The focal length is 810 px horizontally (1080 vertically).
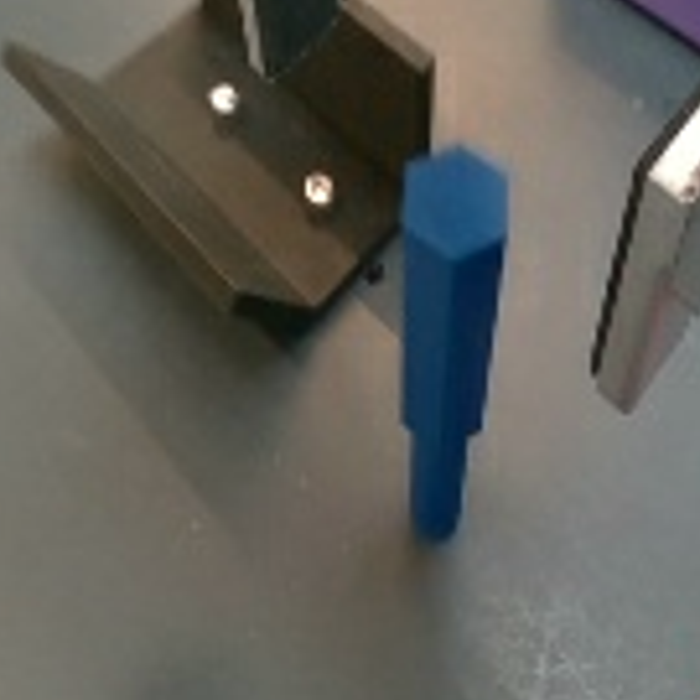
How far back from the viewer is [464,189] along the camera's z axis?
0.509 ft

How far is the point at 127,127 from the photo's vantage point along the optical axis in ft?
0.949

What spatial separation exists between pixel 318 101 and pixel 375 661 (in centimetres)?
15.4

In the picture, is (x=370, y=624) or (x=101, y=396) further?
(x=101, y=396)

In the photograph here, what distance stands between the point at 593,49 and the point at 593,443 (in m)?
0.138

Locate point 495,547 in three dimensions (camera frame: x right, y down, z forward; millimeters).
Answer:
(42, 42, 230)

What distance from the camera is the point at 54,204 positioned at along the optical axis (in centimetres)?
29.5

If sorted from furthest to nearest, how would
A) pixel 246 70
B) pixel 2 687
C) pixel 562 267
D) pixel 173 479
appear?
pixel 246 70 > pixel 562 267 > pixel 173 479 > pixel 2 687

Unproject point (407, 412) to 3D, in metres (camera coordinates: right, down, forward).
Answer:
(0.014, 0.011, 0.193)

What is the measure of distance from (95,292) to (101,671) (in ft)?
0.325

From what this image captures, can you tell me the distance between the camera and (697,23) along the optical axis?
0.308m

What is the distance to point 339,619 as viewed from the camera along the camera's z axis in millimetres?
223

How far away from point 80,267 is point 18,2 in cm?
11.9

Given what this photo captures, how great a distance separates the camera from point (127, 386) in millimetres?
260

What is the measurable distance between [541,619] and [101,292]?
16.3 centimetres

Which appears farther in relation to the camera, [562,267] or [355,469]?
[562,267]

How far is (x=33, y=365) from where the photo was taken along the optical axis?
0.871 feet

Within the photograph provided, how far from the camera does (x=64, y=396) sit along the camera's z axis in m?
0.259

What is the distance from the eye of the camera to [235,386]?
25.8 cm

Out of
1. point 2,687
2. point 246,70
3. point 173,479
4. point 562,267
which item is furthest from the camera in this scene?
point 246,70

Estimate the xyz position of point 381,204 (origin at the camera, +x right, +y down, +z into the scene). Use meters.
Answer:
(0.011, -0.038, 0.280)

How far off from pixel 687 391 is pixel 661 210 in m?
0.160
